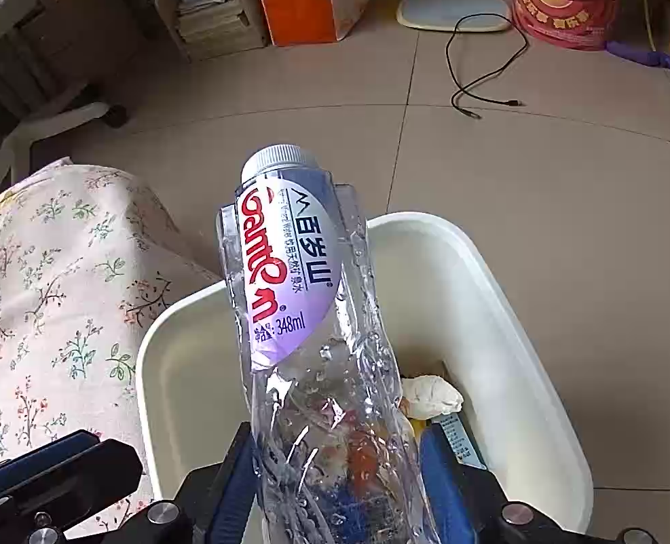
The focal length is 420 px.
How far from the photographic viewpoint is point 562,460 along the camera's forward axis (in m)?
0.170

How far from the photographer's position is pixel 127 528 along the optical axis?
6.4 centimetres

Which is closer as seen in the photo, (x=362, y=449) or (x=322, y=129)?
(x=362, y=449)

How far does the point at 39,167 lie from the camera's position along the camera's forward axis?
93.3 centimetres

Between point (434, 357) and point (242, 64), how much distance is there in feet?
2.887

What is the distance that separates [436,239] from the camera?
25.3 cm

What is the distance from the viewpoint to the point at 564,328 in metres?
0.461

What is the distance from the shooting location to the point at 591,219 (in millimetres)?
527

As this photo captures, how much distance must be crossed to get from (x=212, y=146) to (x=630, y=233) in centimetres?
75.4

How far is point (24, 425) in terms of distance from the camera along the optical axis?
25.5 centimetres

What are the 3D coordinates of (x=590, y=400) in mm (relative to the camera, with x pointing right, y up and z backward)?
(303, -142, -410)

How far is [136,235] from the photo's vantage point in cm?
32.8

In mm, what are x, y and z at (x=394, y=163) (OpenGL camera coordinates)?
(94, 175, -650)

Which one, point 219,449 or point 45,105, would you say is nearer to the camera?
point 219,449

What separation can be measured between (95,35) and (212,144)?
2.613ft

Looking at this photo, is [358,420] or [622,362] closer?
[358,420]

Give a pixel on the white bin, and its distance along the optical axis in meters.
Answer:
(534, 378), 0.192 meters

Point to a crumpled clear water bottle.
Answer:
[324, 405]

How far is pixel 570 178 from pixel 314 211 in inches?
23.20
